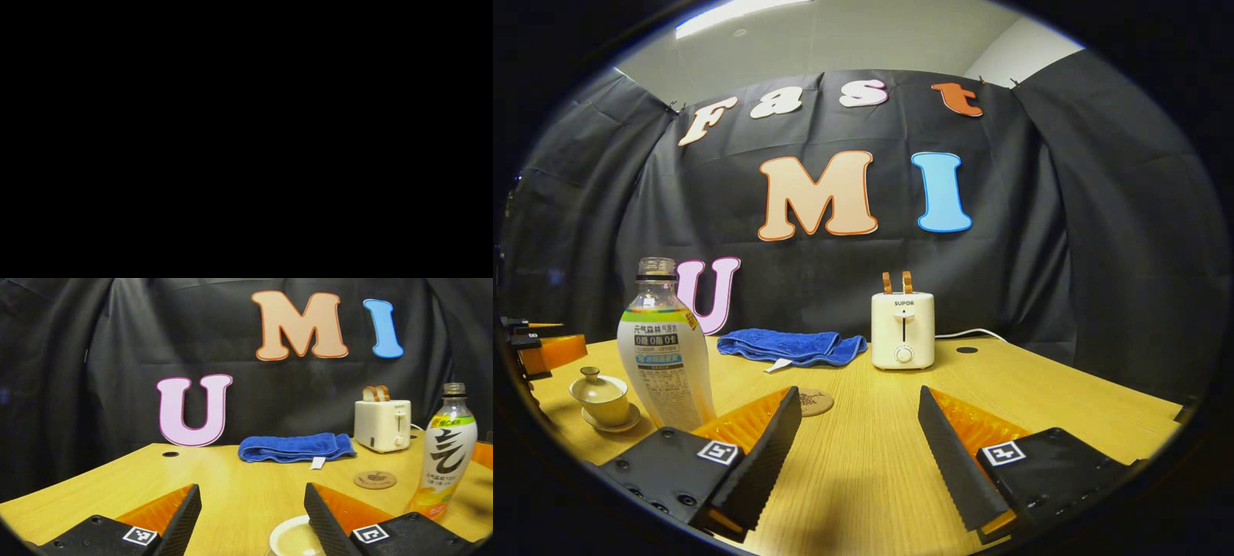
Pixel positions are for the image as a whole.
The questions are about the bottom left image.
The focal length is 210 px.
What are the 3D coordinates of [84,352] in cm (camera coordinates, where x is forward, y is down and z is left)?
(62.4, -29.0, 70.9)

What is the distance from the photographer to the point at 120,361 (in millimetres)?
751

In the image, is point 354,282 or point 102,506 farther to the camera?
point 354,282

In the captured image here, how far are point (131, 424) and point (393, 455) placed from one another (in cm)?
98.6

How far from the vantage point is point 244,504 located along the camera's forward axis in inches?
12.29

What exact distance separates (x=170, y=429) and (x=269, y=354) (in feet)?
1.690

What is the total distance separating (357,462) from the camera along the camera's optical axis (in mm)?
470

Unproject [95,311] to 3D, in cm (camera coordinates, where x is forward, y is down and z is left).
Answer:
(62.9, -53.8, 73.2)

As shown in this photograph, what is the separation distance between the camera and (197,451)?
0.657 m

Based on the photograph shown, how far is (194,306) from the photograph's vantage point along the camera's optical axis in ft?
2.412

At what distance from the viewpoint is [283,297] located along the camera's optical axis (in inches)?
26.03

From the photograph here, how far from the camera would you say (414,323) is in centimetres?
65.1

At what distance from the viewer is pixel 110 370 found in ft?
2.357

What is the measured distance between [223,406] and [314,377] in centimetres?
37.5

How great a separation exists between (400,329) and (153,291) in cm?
123.6

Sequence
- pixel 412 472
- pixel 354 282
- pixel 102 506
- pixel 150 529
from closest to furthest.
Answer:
pixel 150 529 → pixel 102 506 → pixel 412 472 → pixel 354 282

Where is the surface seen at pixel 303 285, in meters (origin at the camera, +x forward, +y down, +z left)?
(0.668, -0.634, -0.248)

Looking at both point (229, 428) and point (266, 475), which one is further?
point (229, 428)

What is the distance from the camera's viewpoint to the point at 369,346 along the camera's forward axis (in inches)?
27.71

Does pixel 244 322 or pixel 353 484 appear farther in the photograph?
pixel 244 322

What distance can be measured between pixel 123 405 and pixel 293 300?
878 mm

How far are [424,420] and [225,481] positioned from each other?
988mm

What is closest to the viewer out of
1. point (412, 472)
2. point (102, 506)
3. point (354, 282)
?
point (102, 506)
